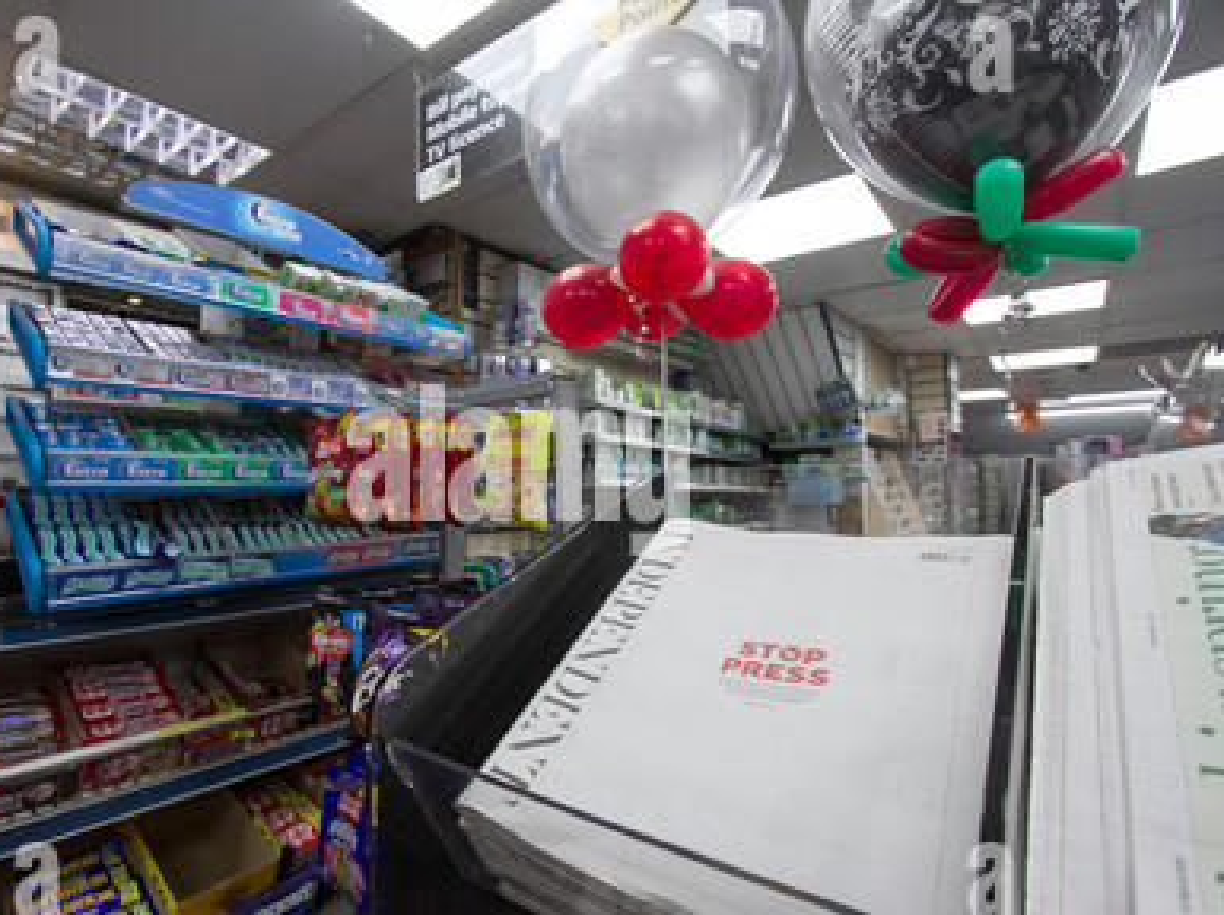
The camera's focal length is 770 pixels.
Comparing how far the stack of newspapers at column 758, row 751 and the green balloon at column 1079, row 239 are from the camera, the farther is the green balloon.
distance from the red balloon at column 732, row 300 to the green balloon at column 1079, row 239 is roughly 39 cm
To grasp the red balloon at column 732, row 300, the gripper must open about 12 cm.
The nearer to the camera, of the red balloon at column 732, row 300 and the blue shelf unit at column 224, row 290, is the red balloon.
